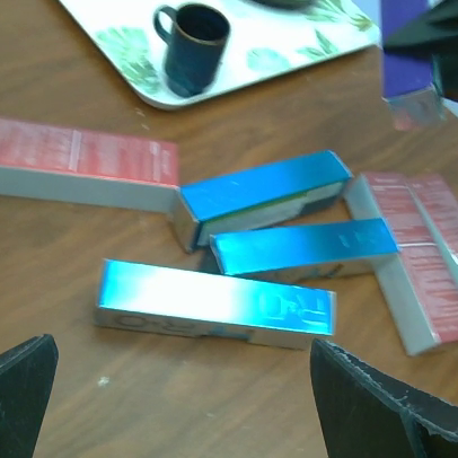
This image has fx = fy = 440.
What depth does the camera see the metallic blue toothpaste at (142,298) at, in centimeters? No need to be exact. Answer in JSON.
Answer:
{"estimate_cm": 33}
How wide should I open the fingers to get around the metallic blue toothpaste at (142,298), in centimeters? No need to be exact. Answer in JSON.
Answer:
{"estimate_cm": 5}
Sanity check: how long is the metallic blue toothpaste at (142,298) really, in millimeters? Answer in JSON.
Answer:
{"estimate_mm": 189}
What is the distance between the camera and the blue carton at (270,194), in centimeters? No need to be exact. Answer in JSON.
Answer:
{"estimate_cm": 41}
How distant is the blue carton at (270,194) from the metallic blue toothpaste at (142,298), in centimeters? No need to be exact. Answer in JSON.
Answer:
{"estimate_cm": 17}
